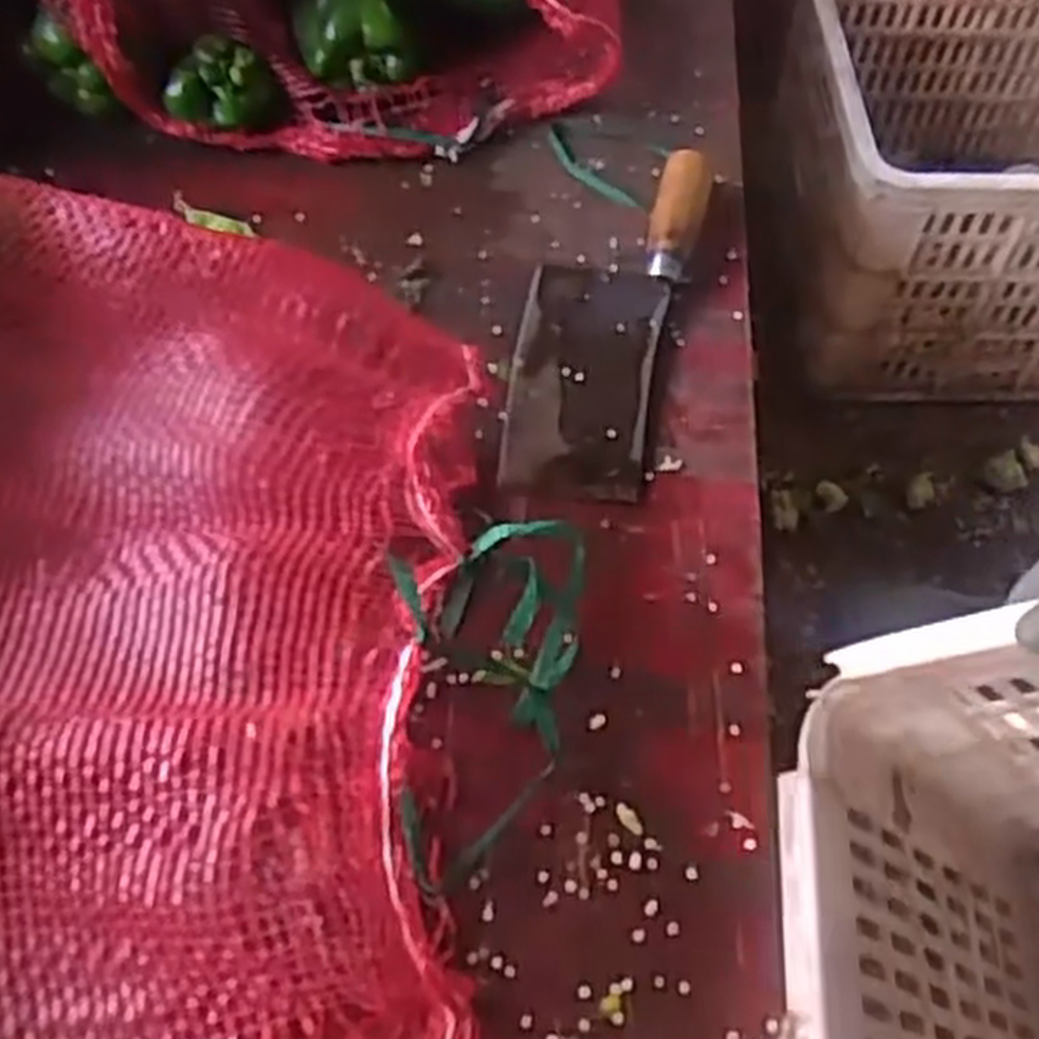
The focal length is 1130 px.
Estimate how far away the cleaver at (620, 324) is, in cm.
68.7
